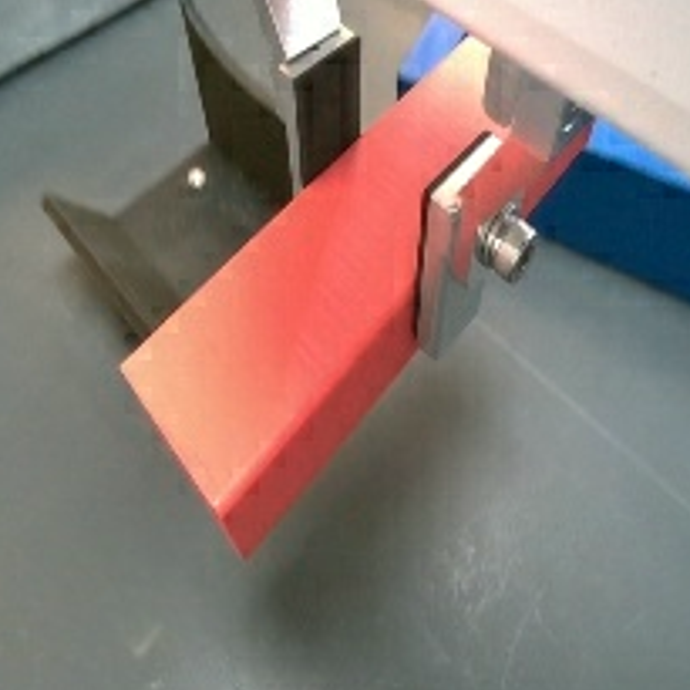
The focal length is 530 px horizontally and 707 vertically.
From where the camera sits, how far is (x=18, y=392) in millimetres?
260

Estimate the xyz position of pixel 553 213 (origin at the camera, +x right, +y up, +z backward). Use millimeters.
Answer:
(113, 53, -283)

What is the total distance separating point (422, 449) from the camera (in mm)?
238

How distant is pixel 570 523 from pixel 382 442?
8.5cm

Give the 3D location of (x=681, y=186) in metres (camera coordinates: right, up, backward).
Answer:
(0.156, 0.055, -0.239)

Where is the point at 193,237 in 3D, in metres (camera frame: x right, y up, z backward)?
(-0.084, 0.045, -0.294)

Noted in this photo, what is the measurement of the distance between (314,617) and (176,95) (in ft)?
0.932

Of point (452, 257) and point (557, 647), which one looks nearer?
point (452, 257)

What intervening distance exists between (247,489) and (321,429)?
21 mm

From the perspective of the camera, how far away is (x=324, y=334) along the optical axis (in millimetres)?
120

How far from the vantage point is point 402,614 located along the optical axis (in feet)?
0.676

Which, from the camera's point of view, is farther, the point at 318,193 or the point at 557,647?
the point at 557,647

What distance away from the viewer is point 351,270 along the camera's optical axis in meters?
0.128

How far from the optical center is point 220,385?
11.7cm

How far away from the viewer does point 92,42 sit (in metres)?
0.400

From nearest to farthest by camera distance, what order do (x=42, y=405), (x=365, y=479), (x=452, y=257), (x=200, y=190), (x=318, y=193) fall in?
(x=452, y=257), (x=318, y=193), (x=365, y=479), (x=42, y=405), (x=200, y=190)

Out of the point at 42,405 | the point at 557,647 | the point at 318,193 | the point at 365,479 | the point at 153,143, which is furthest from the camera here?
the point at 153,143

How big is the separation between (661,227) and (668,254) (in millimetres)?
13

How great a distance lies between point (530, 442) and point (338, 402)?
14.7cm

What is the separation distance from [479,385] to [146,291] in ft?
0.537

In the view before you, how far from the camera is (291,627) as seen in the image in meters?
0.205

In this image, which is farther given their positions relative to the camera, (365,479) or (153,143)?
(153,143)

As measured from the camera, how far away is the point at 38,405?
25.7 cm
